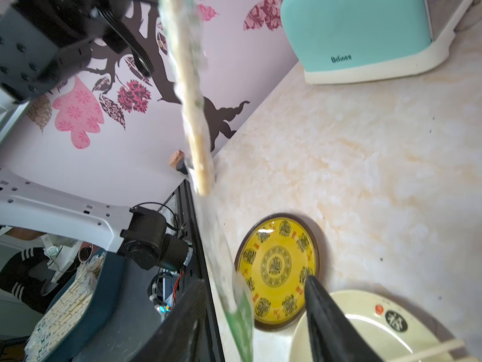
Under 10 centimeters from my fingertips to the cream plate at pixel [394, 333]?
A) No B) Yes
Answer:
A)
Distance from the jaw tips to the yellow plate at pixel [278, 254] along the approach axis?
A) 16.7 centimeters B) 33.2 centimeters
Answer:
A)
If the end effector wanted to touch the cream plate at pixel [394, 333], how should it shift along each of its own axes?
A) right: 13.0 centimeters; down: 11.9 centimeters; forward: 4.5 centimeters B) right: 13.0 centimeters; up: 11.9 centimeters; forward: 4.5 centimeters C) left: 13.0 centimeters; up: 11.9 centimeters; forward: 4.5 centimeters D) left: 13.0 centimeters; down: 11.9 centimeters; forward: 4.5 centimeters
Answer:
A)
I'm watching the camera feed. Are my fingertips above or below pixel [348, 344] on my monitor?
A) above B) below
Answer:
A)
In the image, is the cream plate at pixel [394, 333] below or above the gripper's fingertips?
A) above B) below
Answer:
B)
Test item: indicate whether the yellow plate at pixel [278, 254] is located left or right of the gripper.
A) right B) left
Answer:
A)
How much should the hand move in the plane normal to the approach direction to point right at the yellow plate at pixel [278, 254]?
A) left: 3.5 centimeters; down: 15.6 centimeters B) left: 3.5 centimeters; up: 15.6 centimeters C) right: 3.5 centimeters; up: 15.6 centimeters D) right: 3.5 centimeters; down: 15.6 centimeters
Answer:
D)
